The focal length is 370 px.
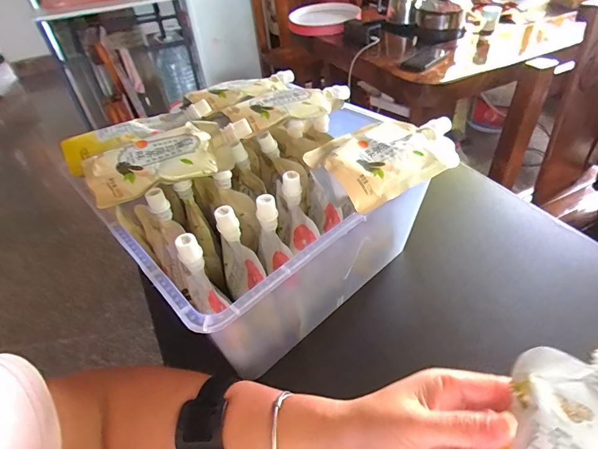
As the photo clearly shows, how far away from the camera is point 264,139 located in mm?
395

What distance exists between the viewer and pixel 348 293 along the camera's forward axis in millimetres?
402

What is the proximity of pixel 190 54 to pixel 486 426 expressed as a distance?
265.2cm

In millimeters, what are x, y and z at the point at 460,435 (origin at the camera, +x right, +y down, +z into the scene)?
(92, 121, 211)

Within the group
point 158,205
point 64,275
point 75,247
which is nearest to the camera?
point 158,205

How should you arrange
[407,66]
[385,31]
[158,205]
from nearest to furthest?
[158,205] < [407,66] < [385,31]

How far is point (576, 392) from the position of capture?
0.219 meters

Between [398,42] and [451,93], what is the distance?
0.447 m

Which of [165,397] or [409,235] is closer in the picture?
[165,397]

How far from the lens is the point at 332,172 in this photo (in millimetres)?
314

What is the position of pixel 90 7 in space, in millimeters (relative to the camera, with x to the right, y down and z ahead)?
(-981, -1019, 1731)

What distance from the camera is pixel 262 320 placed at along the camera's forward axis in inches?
12.14

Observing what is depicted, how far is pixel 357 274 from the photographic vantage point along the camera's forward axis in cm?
39.5

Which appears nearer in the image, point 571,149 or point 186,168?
point 186,168

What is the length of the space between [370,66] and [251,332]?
1.070m

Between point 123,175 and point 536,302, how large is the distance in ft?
1.437

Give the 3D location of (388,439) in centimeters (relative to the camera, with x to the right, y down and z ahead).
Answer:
(5.5, 13.2, 22.6)

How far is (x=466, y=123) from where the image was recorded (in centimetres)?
222.2

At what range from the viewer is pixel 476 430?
20.8 centimetres

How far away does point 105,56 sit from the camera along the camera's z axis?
2.674ft

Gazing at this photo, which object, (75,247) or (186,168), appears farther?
(75,247)

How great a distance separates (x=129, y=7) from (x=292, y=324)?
2.120 meters

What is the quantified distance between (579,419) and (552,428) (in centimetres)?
1.7
